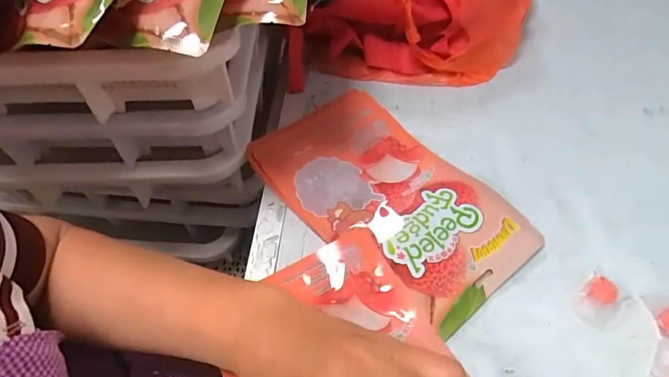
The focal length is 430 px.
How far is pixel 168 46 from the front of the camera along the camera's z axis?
0.894 feet

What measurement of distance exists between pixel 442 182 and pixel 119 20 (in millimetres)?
305

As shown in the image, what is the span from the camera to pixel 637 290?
0.370 m

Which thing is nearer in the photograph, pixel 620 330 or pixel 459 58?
pixel 620 330

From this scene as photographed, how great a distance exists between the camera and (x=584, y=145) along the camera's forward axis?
48.5cm

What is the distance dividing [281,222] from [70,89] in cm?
20.8

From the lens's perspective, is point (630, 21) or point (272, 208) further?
point (630, 21)

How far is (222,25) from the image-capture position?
30.4 centimetres

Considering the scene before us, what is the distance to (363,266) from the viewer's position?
0.361 meters

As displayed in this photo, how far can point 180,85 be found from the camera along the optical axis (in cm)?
34.9

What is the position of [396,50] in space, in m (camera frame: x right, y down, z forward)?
(0.078, -0.173, 0.536)

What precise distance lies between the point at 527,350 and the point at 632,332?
91mm

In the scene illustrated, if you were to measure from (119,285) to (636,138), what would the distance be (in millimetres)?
548

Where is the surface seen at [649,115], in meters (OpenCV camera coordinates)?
(0.379, -0.087, 0.514)

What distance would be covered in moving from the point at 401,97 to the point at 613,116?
9.95 inches

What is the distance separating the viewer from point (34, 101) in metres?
0.358

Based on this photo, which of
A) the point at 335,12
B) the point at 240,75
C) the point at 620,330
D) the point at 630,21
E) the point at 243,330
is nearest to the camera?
the point at 243,330

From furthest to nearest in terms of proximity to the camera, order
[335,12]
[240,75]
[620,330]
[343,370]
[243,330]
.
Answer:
[335,12], [240,75], [620,330], [243,330], [343,370]

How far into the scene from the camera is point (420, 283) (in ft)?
1.169

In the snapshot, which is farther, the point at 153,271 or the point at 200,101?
the point at 200,101

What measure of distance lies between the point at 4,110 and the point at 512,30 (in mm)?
557

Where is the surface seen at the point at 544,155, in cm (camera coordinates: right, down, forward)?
(23.1, -3.6, 47.1)

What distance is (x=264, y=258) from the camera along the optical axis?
1.244 ft
